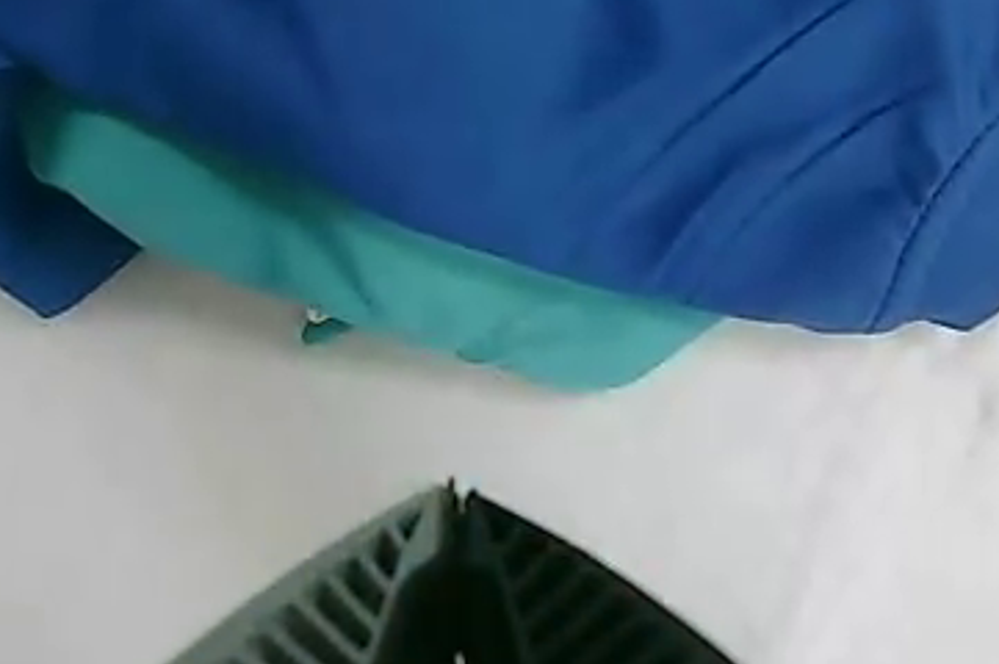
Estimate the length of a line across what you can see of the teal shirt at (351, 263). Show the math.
Actual size ≈ 14.0 cm
Opposite edges: (29, 154), (658, 367)
Apparent size = √((658 - 29)² + (367 - 154)²) = 664 px
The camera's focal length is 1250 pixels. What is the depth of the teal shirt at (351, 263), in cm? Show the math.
Depth = focal length · actual size / apparent size = 1250 · 14.0 / 664 = 26.4 cm
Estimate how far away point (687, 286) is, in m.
0.258
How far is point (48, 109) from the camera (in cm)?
24.9
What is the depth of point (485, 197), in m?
0.250
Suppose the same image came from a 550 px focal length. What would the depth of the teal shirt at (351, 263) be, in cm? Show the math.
Depth = focal length · actual size / apparent size = 550 · 14.0 / 664 = 11.6 cm
